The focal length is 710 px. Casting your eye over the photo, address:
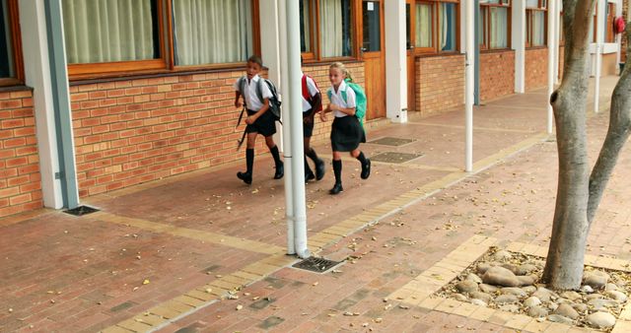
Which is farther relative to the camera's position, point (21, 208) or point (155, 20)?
point (155, 20)

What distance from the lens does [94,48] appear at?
8.58m

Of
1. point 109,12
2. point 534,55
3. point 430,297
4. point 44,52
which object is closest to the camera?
point 430,297

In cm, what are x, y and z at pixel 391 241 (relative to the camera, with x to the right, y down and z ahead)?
(67, 66, 625)

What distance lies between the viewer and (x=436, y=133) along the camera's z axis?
42.7ft

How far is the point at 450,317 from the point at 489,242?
176cm

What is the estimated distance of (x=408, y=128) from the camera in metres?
13.8

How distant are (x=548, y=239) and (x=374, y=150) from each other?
17.4ft

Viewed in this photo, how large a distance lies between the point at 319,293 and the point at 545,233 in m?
2.51

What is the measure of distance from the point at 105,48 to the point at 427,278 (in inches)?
209

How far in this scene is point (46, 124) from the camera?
7.38m

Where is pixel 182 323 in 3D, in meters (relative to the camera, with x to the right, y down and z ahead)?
(-0.85, 1.01, 4.58)

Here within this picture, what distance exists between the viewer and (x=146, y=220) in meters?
7.18

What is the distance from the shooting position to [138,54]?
9.15 metres

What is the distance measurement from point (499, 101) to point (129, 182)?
1263 centimetres

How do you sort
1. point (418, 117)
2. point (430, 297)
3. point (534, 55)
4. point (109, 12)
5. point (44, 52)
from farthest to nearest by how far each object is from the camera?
point (534, 55) → point (418, 117) → point (109, 12) → point (44, 52) → point (430, 297)

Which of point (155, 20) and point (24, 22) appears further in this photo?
point (155, 20)

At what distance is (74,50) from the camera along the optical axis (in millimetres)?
8336

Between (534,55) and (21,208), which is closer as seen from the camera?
(21,208)

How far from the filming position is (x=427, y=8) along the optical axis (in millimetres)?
16562

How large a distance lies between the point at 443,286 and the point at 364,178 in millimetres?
3693

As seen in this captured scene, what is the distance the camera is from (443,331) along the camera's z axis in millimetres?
4359

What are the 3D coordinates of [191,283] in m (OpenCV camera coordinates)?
(-0.92, 0.87, 5.32)
